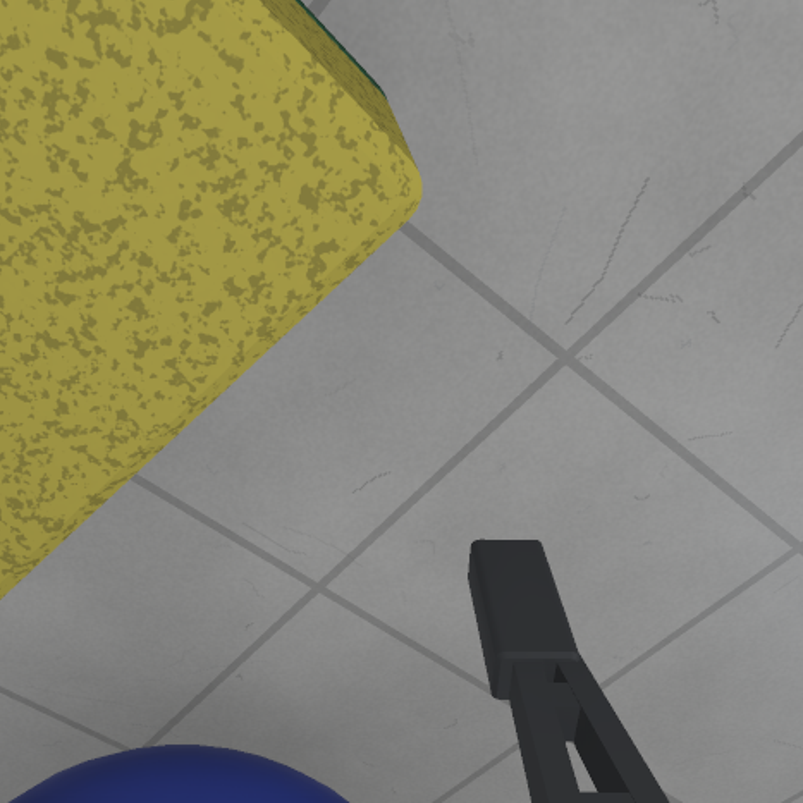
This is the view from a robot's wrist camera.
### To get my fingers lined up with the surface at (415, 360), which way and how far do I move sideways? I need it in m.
Estimate: 0.026 meters right.

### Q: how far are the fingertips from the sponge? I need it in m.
Something like 0.049 meters.

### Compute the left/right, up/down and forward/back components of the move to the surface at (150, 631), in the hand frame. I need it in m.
0.018 meters left, 0.041 meters down and 0.028 meters forward, gripper frame.

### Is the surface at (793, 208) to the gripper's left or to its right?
Should be right.

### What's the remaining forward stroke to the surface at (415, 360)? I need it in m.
Close to 0.028 meters.

